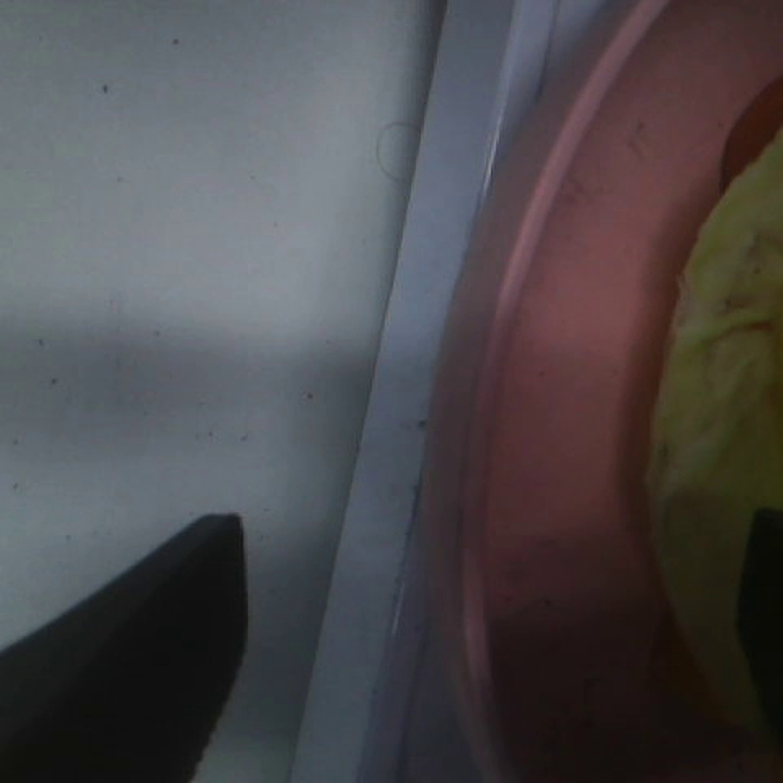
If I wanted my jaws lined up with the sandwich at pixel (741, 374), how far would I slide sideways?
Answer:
Right: 4.6 centimetres
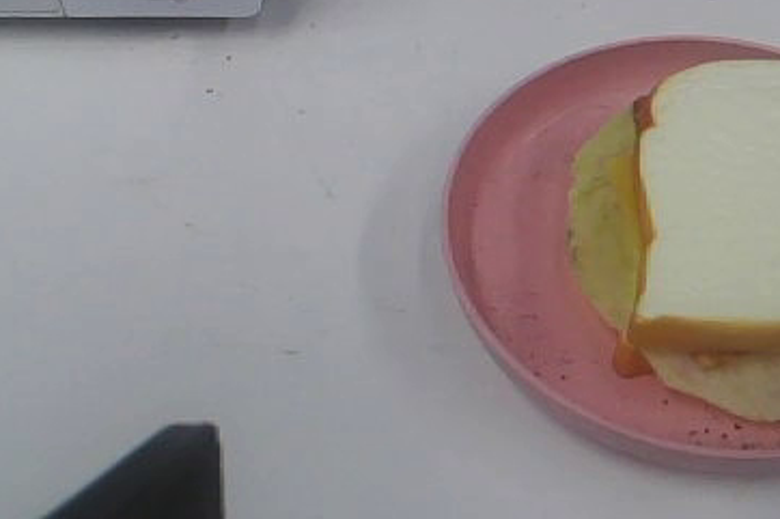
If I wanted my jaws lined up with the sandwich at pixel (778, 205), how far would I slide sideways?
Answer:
Right: 9.6 centimetres
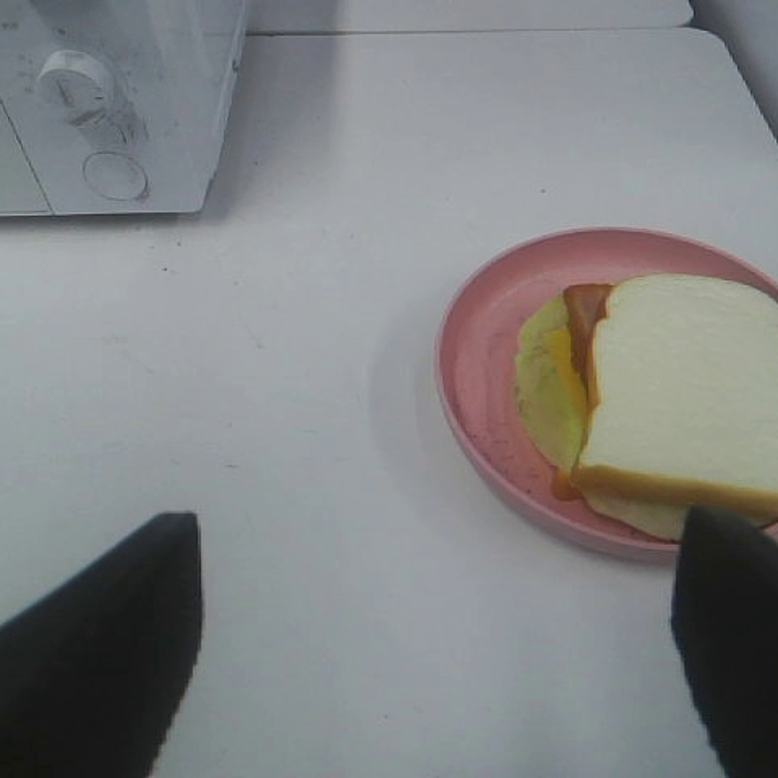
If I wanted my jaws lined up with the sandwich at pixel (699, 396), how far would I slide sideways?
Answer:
Right: 12.5 centimetres
